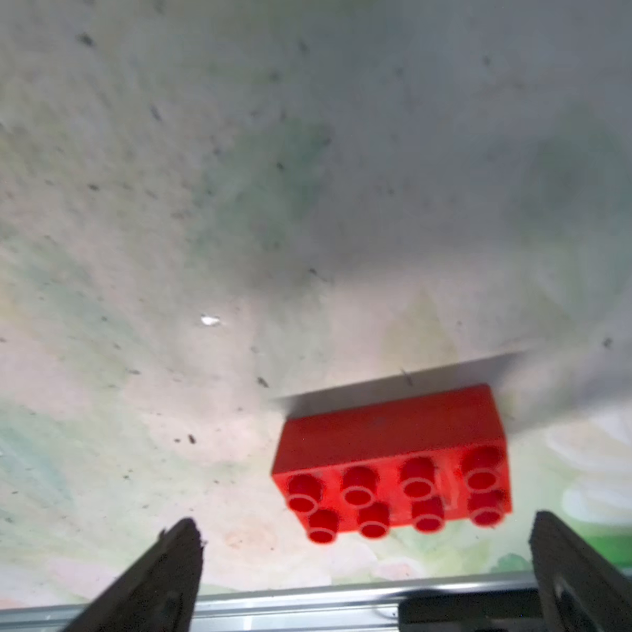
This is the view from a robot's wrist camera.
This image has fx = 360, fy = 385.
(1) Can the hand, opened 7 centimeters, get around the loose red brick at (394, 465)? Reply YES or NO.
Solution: YES
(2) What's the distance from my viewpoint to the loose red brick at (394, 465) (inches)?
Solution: 4 inches
